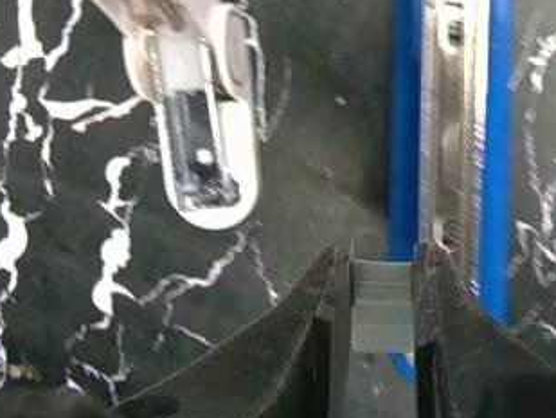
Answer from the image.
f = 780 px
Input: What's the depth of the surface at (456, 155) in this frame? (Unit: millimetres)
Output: Approximately 203 millimetres.
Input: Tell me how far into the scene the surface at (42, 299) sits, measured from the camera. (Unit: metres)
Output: 0.271 metres.
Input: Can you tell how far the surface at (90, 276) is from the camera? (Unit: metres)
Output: Somewhere near 0.265 metres.
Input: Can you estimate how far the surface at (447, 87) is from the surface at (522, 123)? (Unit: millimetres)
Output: Approximately 38 millimetres.
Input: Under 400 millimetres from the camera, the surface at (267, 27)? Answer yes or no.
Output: yes
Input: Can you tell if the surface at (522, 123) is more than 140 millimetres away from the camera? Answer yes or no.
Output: yes
